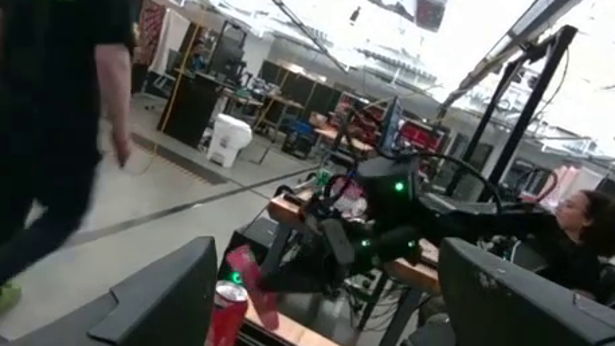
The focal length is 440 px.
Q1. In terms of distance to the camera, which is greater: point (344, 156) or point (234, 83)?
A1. point (234, 83)

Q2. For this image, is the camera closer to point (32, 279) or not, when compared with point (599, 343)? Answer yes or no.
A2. No.

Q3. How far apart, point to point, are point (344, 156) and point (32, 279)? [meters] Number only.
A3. 2.08

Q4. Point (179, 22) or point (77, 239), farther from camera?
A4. point (179, 22)

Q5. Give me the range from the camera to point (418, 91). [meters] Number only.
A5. 5.40

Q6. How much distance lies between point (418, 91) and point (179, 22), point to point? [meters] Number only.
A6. 3.15

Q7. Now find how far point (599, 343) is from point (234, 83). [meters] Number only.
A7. 5.84

